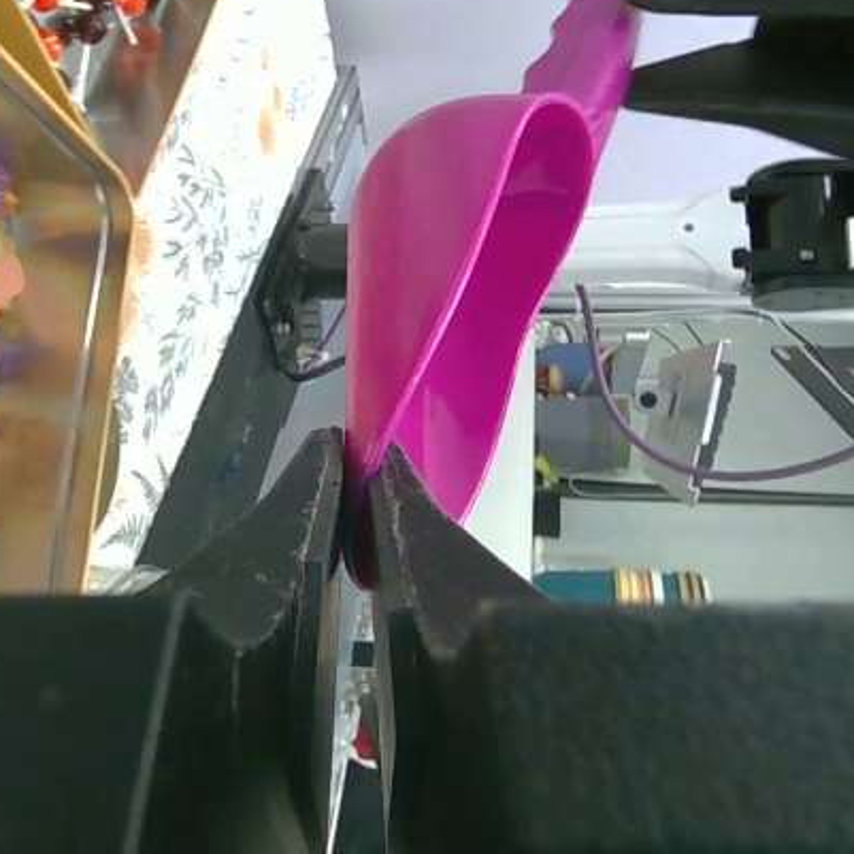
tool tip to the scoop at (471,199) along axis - 3.4cm
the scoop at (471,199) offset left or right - right by 2.1cm
